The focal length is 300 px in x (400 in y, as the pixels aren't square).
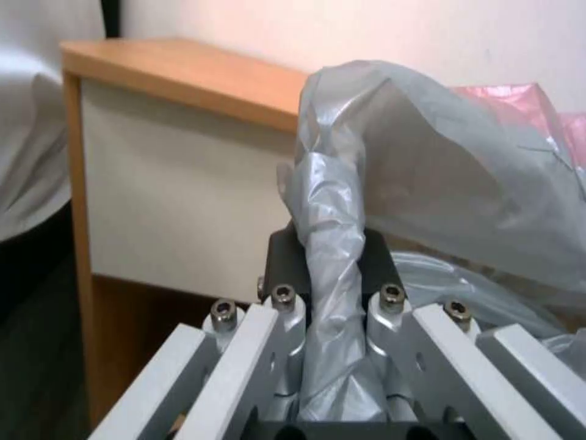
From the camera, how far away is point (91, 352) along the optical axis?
0.337 meters

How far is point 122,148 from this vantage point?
25.3cm

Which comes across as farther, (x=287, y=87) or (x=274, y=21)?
(x=274, y=21)

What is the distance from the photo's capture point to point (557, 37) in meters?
0.559

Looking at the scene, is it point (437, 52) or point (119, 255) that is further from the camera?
point (437, 52)

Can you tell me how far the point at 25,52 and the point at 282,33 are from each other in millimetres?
368

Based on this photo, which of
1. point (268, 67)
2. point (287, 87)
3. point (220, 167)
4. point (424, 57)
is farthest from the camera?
point (424, 57)

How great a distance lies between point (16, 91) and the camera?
26.4 cm

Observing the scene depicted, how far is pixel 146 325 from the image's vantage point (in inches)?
19.47

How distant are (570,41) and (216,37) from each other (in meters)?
0.661

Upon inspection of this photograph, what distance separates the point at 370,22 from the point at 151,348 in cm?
57.7

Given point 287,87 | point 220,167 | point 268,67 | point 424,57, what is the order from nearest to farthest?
point 220,167
point 287,87
point 268,67
point 424,57

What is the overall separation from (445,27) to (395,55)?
0.314 ft

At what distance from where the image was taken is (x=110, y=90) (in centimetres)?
23.6

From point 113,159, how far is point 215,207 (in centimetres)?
9.0

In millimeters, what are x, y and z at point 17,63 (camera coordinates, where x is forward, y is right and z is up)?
(265, -247, 105)

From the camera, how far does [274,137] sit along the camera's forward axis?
252 millimetres

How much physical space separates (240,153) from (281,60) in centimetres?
33.8

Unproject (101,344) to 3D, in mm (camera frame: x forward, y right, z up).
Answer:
(344, -223, -108)

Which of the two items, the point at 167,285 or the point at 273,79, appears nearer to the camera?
the point at 167,285

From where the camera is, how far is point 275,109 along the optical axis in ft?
0.754

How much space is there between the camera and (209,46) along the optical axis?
50.9 centimetres

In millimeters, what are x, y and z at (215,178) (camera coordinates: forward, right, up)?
(265, -69, 27)
